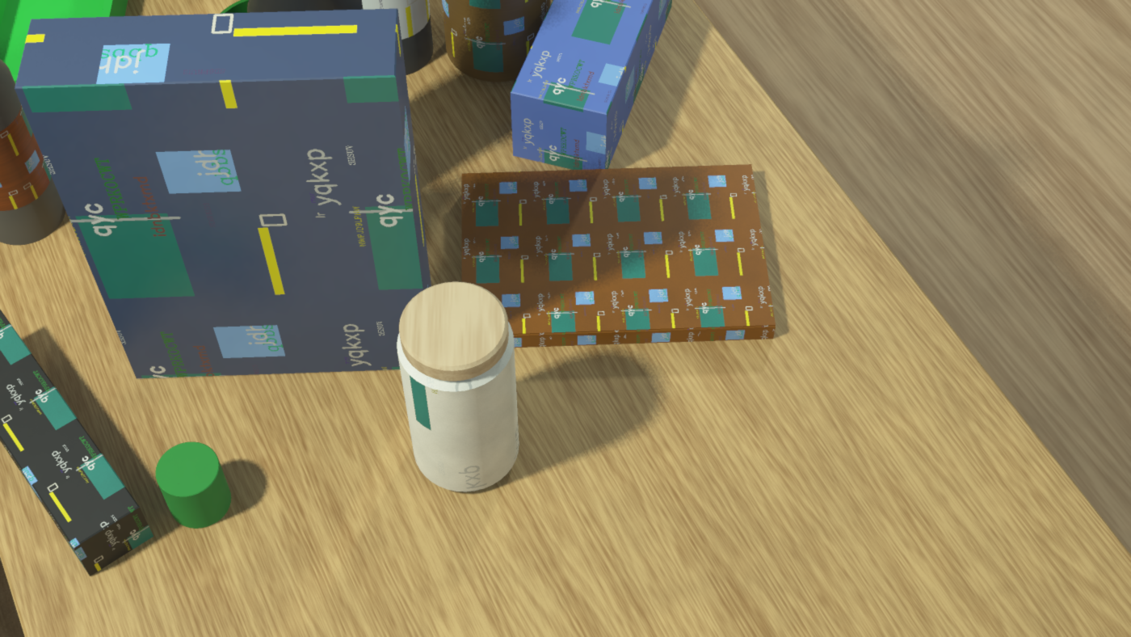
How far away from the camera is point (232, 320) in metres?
1.005

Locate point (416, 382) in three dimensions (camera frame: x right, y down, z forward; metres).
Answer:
(-0.089, 0.038, 0.906)

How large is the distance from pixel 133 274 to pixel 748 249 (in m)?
0.432

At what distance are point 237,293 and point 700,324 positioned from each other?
1.046 ft

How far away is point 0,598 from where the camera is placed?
65.14 inches

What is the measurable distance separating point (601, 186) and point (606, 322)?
0.125m

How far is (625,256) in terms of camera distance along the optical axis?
43.30 inches

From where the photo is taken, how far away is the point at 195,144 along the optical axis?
0.865 metres

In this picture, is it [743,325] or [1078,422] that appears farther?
[1078,422]

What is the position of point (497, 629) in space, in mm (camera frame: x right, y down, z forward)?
(-43, 195, 948)

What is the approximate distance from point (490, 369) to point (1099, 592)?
16.32 inches

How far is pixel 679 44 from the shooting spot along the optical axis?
1.249 metres

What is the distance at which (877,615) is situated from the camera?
0.954 m

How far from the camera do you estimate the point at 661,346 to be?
107.3 cm

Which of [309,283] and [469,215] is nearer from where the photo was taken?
[309,283]

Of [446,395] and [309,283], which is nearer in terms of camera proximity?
[446,395]

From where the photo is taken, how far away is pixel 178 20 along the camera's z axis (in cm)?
85.3
